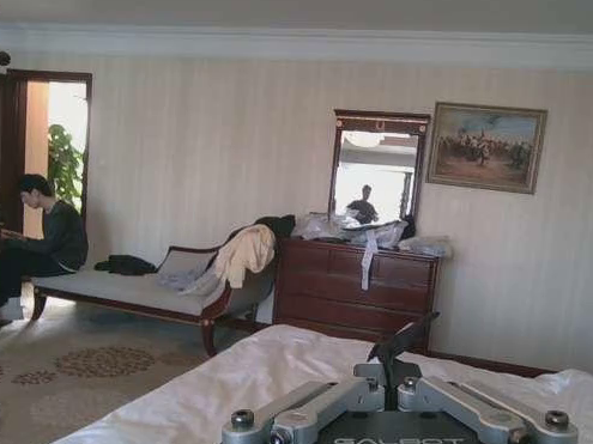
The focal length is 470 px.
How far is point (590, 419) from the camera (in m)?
1.224
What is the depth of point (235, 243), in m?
3.245
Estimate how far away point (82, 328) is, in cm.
362.5
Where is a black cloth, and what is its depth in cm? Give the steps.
Pixel: (66, 242)
Edge pixels: (44, 254), (63, 203)
Size in pixels = √((63 − 44)² + (254 − 203)²) = 54 px
Real size ≈ 42.7 cm
Distance = focal length × real size ÷ size in pixels = 470 × 42.7 ÷ 54 = 371.6 cm
